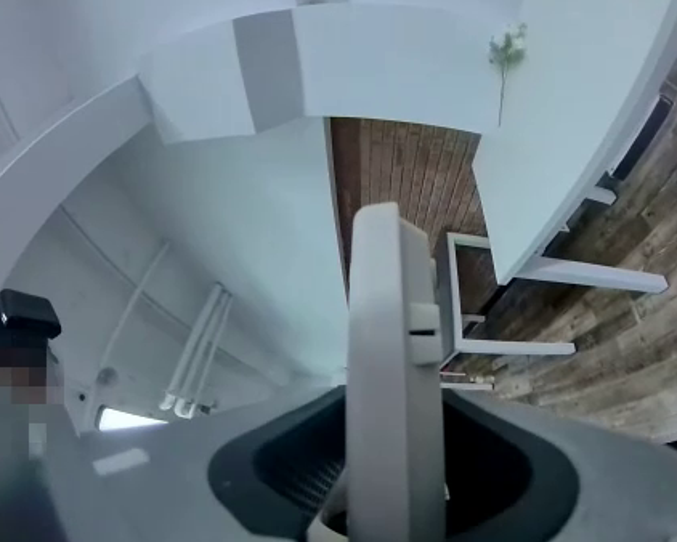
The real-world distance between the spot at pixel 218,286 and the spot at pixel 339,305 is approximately 1.28 m.
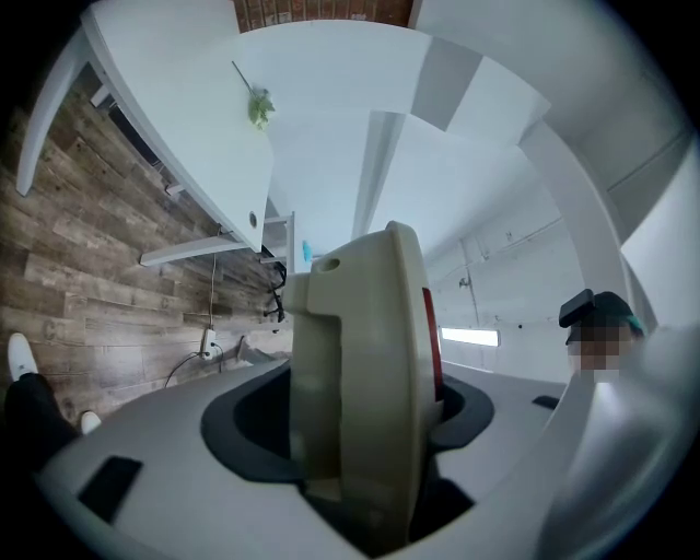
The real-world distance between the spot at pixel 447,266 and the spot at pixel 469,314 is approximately 0.86 m.
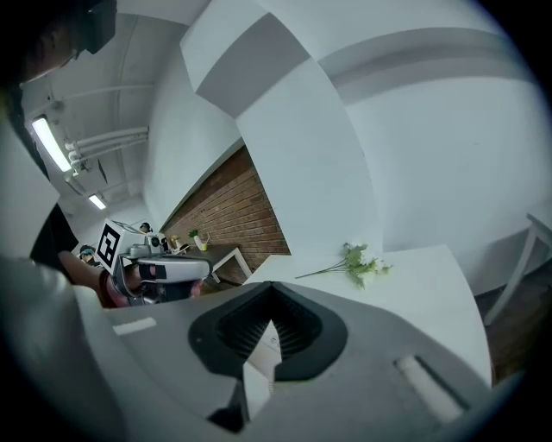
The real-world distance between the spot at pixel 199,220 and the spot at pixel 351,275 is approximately 1.65 m.
